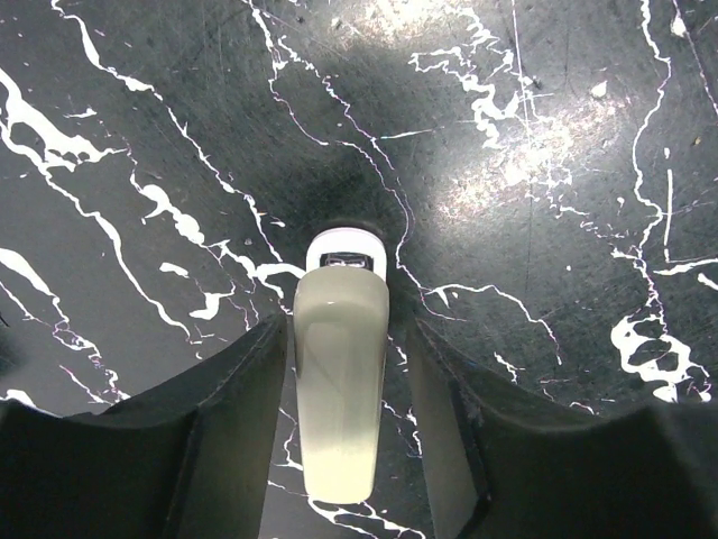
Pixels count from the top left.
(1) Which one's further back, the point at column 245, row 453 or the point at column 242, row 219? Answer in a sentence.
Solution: Of the two, the point at column 245, row 453 and the point at column 242, row 219, the farther is the point at column 242, row 219.
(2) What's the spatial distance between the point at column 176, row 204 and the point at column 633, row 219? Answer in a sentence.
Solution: The actual distance between the point at column 176, row 204 and the point at column 633, row 219 is close to 169 mm.
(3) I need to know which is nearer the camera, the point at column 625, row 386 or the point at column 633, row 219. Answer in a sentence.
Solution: Looking at the point at column 625, row 386 and the point at column 633, row 219, what sits nearer the lens is the point at column 633, row 219.
